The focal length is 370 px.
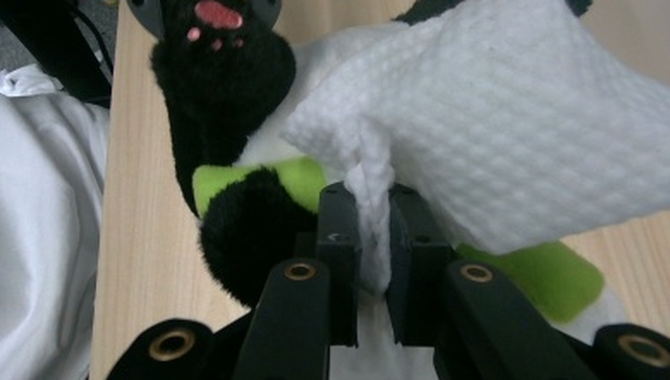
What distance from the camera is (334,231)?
0.078m

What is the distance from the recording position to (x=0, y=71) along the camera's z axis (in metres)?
1.023

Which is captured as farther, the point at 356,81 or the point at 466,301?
the point at 356,81

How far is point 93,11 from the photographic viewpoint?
1079mm

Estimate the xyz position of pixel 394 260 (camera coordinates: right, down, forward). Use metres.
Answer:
(0.014, 0.016, 0.087)

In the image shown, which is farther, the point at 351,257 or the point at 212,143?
the point at 212,143

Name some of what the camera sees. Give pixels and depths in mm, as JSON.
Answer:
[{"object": "white textured wipe", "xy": [497, 140], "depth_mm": 75}]

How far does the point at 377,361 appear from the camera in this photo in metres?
0.093

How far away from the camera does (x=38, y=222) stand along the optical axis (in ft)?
0.922

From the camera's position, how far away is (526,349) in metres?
0.051

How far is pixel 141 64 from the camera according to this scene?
0.249 metres

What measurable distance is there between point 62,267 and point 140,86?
0.151 metres

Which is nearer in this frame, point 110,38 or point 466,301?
point 466,301

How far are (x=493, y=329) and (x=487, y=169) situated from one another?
35mm

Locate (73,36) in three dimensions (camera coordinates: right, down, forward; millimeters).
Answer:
(-300, -175, 416)

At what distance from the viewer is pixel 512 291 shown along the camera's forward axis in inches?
2.51

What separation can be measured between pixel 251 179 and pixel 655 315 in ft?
0.733

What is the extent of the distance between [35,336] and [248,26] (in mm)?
282
